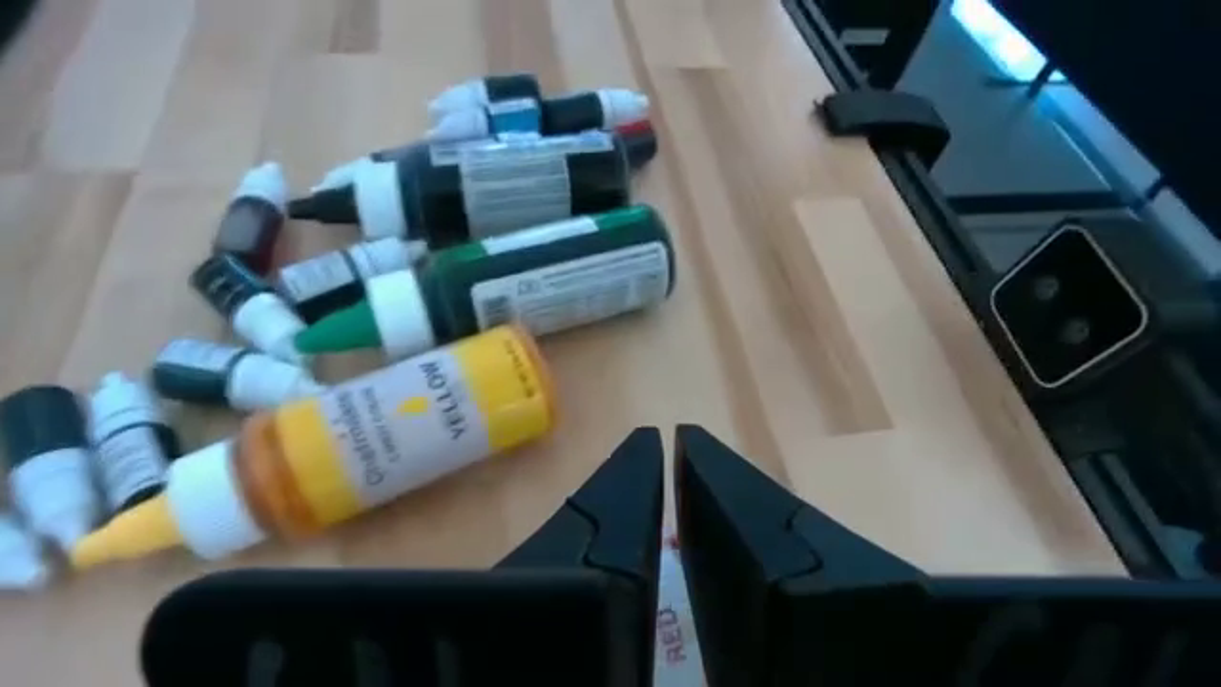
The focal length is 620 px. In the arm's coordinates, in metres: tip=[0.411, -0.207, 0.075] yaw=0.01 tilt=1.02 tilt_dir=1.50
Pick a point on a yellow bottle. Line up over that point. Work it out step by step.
Yellow bottle: pixel (336, 451)
Going straight down, the gripper lands at: (618, 592)
Offset right in the picture ≈ -0.074 m
Offset up in the picture ≈ 0.022 m
Picture right, in the arm's axes = (cos(yaw), sin(yaw)) = (cos(0.01), sin(0.01)) = (1.000, 0.010)
Picture up, in the arm's axes = (-sin(yaw), cos(yaw)) = (-0.010, 1.000)
Move = offset right * picture right + offset up * picture up = -0.074 * (1.000, 0.010) + 0.022 * (-0.010, 1.000) = (-0.074, 0.021) m
Target = tip + move = (0.411, -0.207) + (-0.074, 0.021) = (0.337, -0.186) m
Length of the move = sqrt((-0.074)^2 + 0.021^2) = 0.077 m
Lined up before moving (within 0.02 m)? 0.077 >= 0.02, so no
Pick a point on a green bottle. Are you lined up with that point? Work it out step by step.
Green bottle: pixel (579, 270)
Going straight down, the gripper lands at: (618, 592)
Offset right in the picture ≈ -0.016 m
Offset up in the picture ≈ 0.087 m
Picture right, in the arm's axes = (cos(yaw), sin(yaw)) = (cos(0.01), sin(0.01)) = (1.000, 0.010)
Picture up, in the arm's axes = (-sin(yaw), cos(yaw)) = (-0.010, 1.000)
Move = offset right * picture right + offset up * picture up = -0.016 * (1.000, 0.010) + 0.087 * (-0.010, 1.000) = (-0.017, 0.087) m
Target = tip + move = (0.411, -0.207) + (-0.017, 0.087) = (0.394, -0.120) m
Length of the move = sqrt((-0.017)^2 + 0.087^2) = 0.089 m
Lined up (within 0.02 m)? 0.089 >= 0.02, so no
